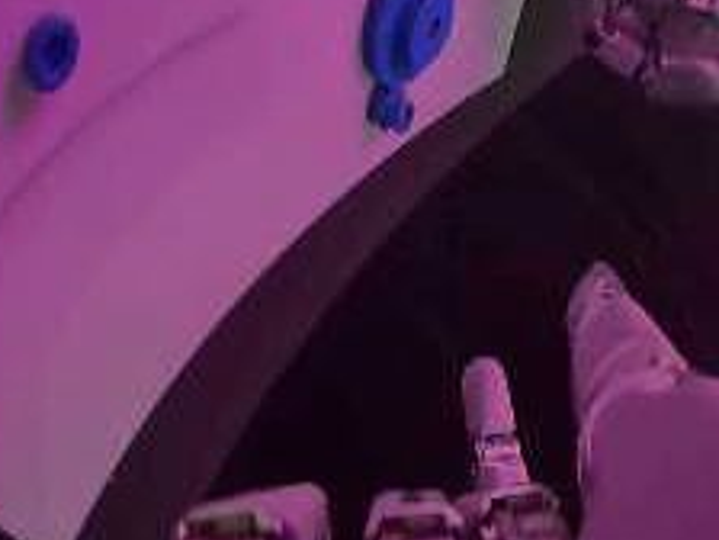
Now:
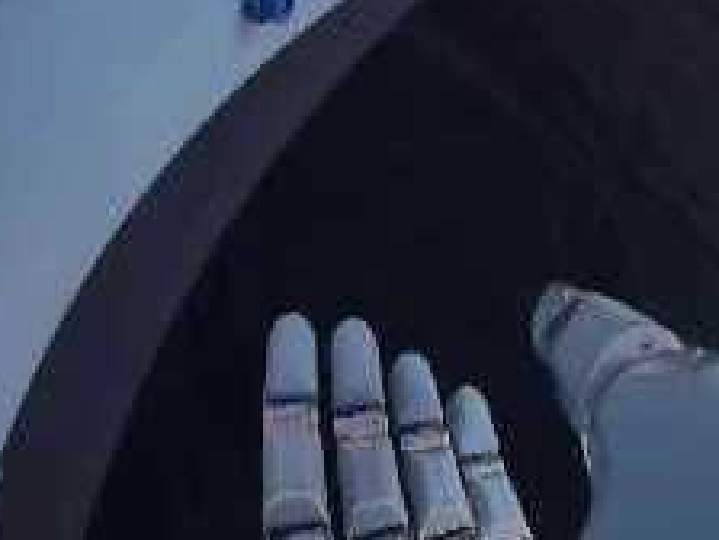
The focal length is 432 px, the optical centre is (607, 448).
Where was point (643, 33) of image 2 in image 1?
out of view
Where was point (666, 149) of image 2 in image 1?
out of view
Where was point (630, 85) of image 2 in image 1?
[706, 184]
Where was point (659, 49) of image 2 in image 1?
out of view
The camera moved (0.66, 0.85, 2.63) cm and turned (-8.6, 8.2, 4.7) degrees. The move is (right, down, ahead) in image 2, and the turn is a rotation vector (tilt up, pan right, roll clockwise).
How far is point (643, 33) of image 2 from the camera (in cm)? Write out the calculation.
Match in image 1: out of view, so can't triangulate
Depth: about 106.3 cm
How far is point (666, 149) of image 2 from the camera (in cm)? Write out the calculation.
Match in image 1: out of view, so can't triangulate
Depth: about 98.9 cm
